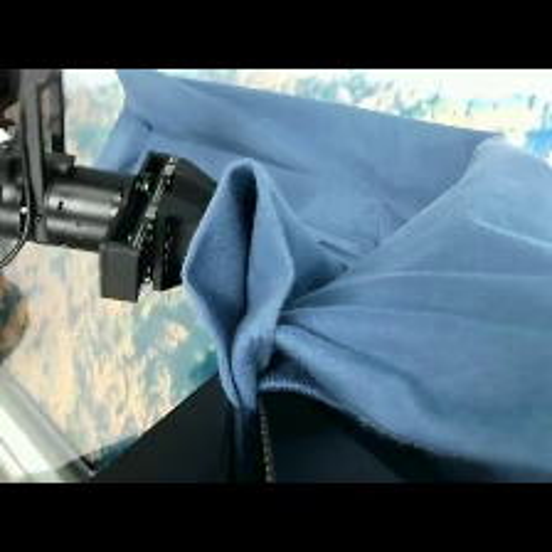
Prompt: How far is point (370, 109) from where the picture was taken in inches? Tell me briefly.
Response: Around 15.8in.

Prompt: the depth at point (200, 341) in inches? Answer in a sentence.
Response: The depth is 20.6in.

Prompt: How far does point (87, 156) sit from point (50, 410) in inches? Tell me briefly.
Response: Approximately 12.4in.

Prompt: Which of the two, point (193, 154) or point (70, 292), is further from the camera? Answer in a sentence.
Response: Point (70, 292) lies farther out.

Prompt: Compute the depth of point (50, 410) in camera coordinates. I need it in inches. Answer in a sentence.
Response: That's 27.9in.

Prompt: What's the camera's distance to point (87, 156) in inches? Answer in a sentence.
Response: Point (87, 156) sits about 26.1in away.

